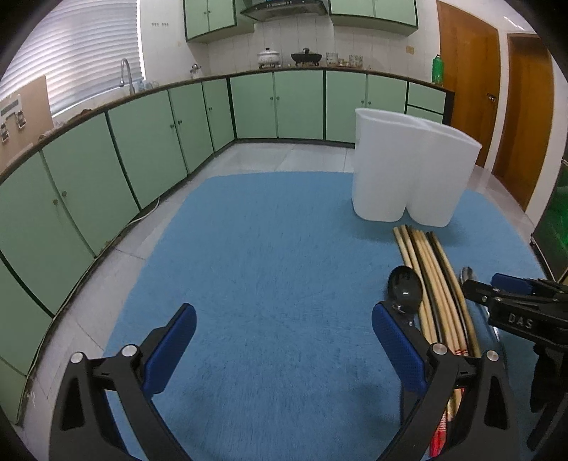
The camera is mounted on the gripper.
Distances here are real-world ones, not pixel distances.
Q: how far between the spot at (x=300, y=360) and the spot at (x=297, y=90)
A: 2069 millimetres.
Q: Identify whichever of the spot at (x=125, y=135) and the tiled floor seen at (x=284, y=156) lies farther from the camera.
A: The tiled floor seen at (x=284, y=156).
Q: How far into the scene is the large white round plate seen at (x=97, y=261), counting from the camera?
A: This photo doesn't show any large white round plate.
